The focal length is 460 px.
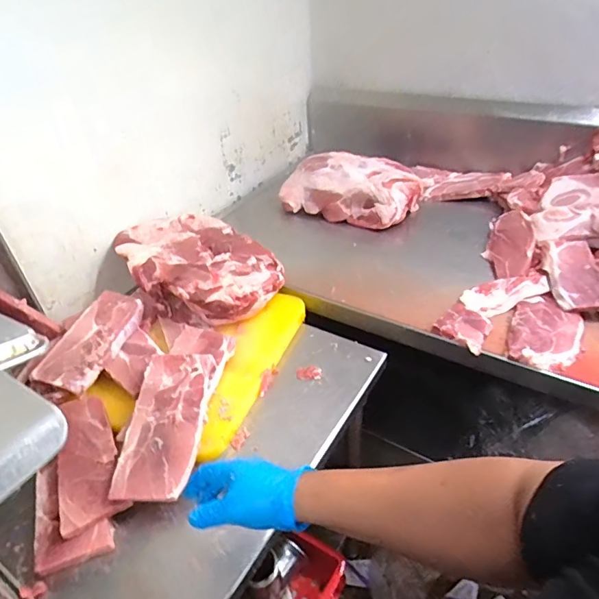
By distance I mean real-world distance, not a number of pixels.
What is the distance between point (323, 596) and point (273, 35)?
1.369 meters

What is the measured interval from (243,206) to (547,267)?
0.776 m

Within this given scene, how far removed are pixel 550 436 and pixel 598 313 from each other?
362mm

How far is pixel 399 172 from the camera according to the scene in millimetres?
1145

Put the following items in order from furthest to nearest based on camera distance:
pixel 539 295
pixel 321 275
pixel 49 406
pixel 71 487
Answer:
pixel 321 275, pixel 539 295, pixel 71 487, pixel 49 406

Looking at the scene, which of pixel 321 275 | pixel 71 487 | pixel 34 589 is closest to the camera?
pixel 34 589

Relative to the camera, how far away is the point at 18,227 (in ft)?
2.705

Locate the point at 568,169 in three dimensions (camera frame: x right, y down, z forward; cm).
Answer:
(63.1, -30.5, 108.3)

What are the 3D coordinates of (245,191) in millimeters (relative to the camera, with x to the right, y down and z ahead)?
(-153, -303, 1294)

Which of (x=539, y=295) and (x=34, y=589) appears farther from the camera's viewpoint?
(x=539, y=295)

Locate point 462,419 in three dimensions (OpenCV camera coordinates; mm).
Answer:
(432, 318, 1225)

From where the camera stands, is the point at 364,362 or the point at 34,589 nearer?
the point at 34,589

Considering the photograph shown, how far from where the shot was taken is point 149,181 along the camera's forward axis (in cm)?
103.3

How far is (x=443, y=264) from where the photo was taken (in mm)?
1002

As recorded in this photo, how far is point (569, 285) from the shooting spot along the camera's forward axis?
842mm

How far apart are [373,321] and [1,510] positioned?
2.170 feet

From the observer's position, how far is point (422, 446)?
1340 mm

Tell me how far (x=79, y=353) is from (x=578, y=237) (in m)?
0.927

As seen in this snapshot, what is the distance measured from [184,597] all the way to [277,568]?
561mm

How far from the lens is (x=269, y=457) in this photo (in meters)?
0.699

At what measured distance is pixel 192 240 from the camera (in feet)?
3.149

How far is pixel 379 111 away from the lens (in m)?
1.316
